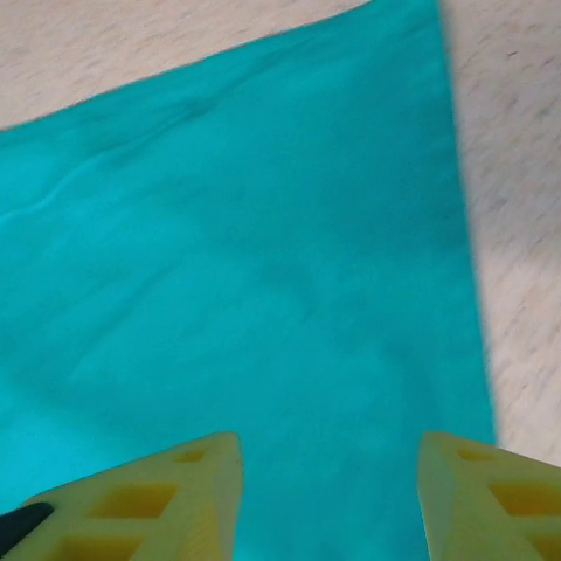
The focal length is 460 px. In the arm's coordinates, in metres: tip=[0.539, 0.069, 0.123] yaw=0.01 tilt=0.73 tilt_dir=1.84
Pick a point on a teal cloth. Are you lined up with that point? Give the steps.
Teal cloth: pixel (217, 246)
Where the gripper would land if it went straight down: (384, 425)
Gap right in the image: about -0.079 m
Gap up in the image: about 0.086 m
Image right, in the arm's axes = (cos(yaw), sin(yaw)) = (cos(0.01), sin(0.01)) = (1.000, 0.010)
Image up, in the arm's axes = (-sin(yaw), cos(yaw)) = (-0.010, 1.000)
Move = gap right * image right + gap up * image up = -0.079 * (1.000, 0.010) + 0.086 * (-0.010, 1.000) = (-0.080, 0.085) m
Goal = tip + move = (0.539, 0.069) + (-0.080, 0.085) = (0.459, 0.154) m
Length of the move = sqrt((-0.080)^2 + 0.085^2) = 0.117 m
Lined up (within 0.02 m)? 0.117 >= 0.02, so no
